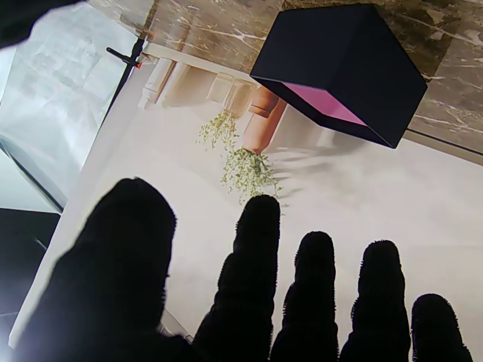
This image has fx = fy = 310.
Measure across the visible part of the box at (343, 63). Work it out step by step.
Actual span ≈ 17.5 cm
Endpoints: (271, 28), (420, 102)
Span in the image = √((420 − 271)² + (102 − 28)²) = 166 px
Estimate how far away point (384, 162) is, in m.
0.61
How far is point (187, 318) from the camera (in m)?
0.81
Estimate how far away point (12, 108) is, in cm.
217.8
